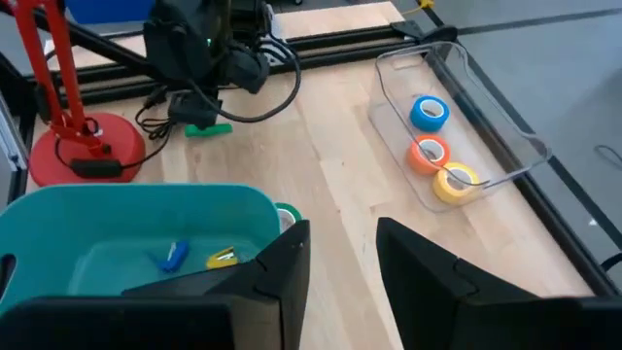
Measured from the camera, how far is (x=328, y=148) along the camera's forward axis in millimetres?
523

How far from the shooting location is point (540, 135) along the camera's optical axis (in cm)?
173.4

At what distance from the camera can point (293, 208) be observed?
0.443 metres

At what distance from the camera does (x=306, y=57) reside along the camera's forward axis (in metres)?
0.611

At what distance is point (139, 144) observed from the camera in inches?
18.45

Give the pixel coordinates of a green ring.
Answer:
[285,216]

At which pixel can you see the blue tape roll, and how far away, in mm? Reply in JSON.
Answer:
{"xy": [429, 111], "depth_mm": 562}

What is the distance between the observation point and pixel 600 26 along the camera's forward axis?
236.9 centimetres

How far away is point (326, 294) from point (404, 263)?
34.7 centimetres

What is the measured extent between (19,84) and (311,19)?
53.4cm

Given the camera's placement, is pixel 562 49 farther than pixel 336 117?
Yes

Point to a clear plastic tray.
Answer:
(505,136)

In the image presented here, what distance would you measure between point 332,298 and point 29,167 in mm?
450

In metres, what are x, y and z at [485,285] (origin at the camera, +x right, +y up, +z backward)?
(0.034, -0.021, -0.061)

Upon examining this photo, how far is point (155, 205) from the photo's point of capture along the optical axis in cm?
36.0

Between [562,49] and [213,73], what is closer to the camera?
[213,73]

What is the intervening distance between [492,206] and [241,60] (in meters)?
0.429

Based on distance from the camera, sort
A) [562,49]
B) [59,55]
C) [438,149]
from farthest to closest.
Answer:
[562,49], [438,149], [59,55]

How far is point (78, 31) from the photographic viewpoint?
0.427 meters

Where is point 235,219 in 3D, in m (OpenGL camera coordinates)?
(-0.095, -0.052, -0.392)
